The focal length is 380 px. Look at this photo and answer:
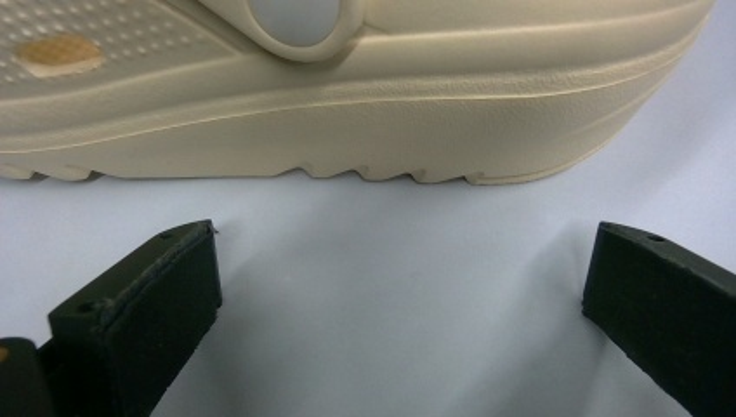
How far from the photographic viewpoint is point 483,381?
0.104 m

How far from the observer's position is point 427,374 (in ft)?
0.343

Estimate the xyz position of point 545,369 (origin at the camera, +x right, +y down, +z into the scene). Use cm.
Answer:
(5.1, 4.6, 10.6)

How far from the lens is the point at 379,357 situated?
0.107 meters

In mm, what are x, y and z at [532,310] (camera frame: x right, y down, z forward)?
(50, 31, 113)

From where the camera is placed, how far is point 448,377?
104mm

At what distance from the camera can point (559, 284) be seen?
116 mm

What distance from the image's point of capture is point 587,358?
0.321ft

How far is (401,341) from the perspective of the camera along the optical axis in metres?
0.108

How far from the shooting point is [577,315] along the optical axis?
0.324ft

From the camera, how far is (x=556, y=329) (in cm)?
10.4

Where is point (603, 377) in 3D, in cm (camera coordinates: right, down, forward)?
(6.2, 4.5, 9.8)
